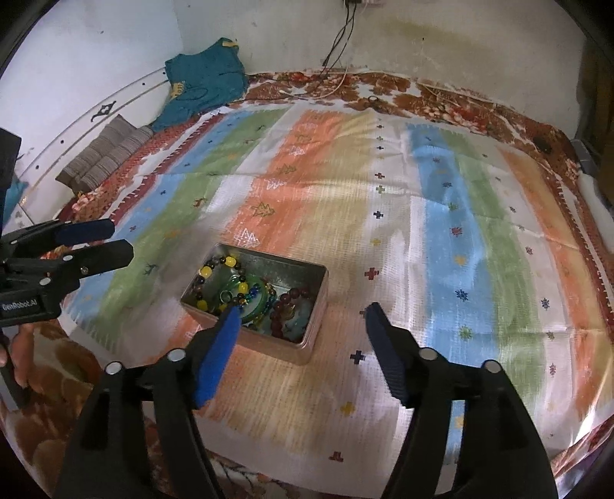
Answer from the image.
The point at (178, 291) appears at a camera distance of 29.3 centimeters.
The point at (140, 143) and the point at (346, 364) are 93.7 centimeters apart.
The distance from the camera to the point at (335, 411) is 19.4 centimeters.
